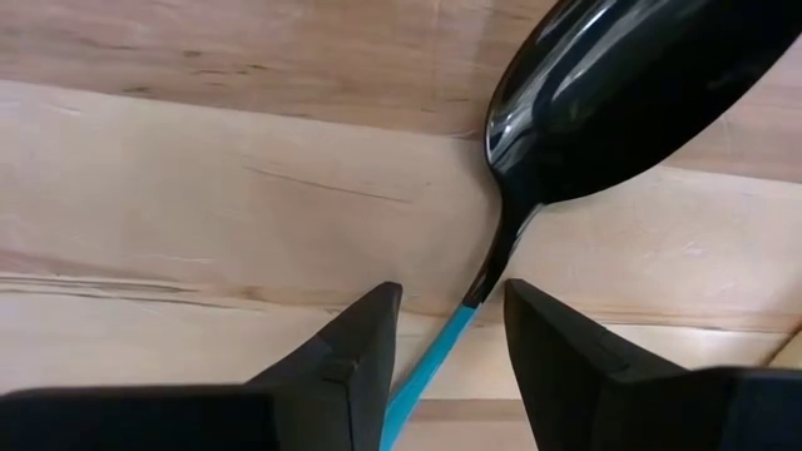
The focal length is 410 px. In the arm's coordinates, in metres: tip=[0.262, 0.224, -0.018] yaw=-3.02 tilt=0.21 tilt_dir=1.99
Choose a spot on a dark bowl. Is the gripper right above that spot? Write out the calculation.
Dark bowl: pixel (602, 88)
Going straight down, the gripper lands at: (445, 296)
Error right in the picture ≈ 0.023 m
Error up in the picture ≈ 0.057 m
Picture right, in the arm's axes = (cos(yaw), sin(yaw)) = (cos(-3.02), sin(-3.02)) = (-0.993, -0.121)
Picture up, in the arm's axes = (-sin(yaw), cos(yaw)) = (0.121, -0.993)
Move = error right · picture right + error up · picture up = 0.023 · (-0.993, -0.121) + 0.057 · (0.121, -0.993) = (-0.016, -0.059) m
Target = tip + move = (0.262, 0.224) + (-0.016, -0.059) = (0.246, 0.165) m
Distance to move = √((-0.016)² + (-0.059)²) = 0.061 m
Lined up (within 0.02 m)? 0.061 ≥ 0.02, so no
